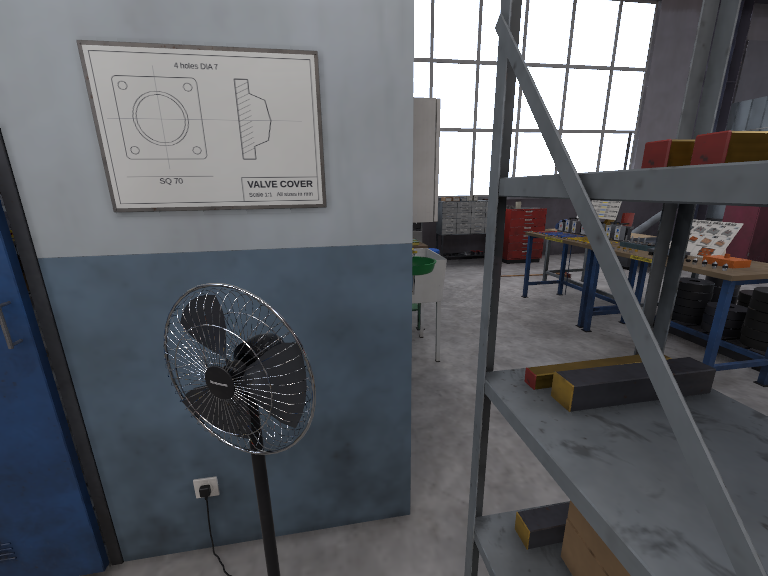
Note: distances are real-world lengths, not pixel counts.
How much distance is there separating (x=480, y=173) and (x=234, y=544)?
6697 millimetres

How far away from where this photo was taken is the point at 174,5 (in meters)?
0.944

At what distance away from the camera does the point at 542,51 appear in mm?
6356

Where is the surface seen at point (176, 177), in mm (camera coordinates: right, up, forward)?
(-615, 327, 1044)

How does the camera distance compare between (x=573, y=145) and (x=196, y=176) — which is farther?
(x=573, y=145)

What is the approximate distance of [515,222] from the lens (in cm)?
634.5

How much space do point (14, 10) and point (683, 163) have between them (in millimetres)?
1479

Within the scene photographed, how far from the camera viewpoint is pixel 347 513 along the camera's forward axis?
1.493m

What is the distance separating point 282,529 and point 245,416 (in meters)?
0.935

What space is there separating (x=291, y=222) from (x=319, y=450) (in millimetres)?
888

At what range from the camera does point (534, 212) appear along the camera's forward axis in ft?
20.852

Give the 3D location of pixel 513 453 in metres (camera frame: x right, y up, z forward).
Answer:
(0.698, -0.893, 1.901)

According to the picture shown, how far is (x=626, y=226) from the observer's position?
3.529 m

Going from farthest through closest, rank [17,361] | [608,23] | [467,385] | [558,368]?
[608,23]
[467,385]
[17,361]
[558,368]

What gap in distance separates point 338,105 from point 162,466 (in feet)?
4.603

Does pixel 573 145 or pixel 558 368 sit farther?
pixel 573 145

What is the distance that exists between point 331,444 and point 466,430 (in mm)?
1010

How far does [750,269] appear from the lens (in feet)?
7.581

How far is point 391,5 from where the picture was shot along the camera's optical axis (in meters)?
1.028

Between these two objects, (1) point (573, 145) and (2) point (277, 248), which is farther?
(1) point (573, 145)

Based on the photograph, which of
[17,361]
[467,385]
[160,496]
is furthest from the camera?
[467,385]

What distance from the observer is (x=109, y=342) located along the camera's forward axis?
114.6cm

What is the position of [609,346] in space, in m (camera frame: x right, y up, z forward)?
(2.012, -0.522, 3.146)
